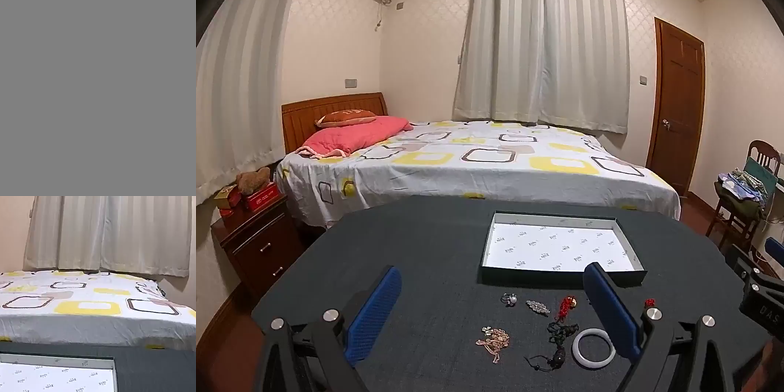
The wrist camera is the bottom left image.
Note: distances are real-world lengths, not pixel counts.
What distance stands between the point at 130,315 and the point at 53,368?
0.36 metres

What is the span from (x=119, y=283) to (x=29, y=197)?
56.23 inches

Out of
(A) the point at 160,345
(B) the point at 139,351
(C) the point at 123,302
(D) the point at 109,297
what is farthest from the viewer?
(D) the point at 109,297

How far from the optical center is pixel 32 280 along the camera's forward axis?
5.196 feet

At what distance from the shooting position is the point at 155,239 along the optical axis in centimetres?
197.5

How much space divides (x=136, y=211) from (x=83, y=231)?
1.817 feet

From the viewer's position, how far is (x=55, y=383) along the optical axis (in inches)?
17.89

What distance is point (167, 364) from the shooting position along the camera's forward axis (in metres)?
0.58

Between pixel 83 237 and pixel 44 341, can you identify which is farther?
pixel 83 237

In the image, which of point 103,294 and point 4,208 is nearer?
point 103,294

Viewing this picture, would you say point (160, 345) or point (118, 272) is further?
point (118, 272)

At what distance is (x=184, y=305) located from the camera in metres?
2.16

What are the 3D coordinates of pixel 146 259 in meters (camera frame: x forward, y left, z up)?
(2.014, -0.462, 0.351)

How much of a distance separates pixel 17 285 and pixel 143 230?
4.180 ft

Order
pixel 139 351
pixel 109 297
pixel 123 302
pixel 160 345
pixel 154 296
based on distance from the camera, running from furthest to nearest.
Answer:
pixel 154 296 > pixel 109 297 > pixel 123 302 > pixel 160 345 > pixel 139 351

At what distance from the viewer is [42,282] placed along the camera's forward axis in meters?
1.47

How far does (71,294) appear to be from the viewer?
1.10 metres

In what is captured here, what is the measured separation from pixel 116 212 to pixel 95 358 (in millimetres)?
1731

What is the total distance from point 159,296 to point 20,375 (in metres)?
1.04

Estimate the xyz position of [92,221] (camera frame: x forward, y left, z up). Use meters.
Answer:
(1.976, 0.063, 0.716)

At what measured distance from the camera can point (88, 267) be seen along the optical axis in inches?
80.75

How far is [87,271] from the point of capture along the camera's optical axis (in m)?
2.10

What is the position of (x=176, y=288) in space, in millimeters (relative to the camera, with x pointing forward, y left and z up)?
(2129, -829, 79)
